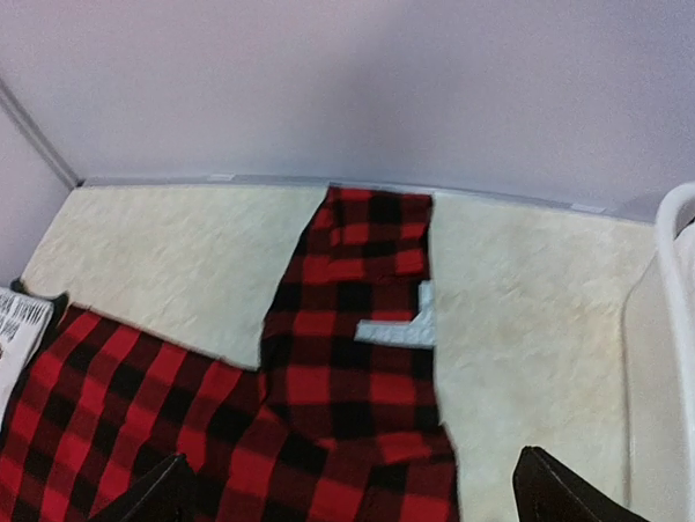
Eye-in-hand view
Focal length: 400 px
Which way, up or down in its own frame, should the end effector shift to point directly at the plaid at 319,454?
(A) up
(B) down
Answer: (B) down
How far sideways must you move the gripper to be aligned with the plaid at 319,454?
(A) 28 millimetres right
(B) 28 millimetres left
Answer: (B) 28 millimetres left
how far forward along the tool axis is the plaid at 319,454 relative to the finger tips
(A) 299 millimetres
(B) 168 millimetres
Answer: (B) 168 millimetres
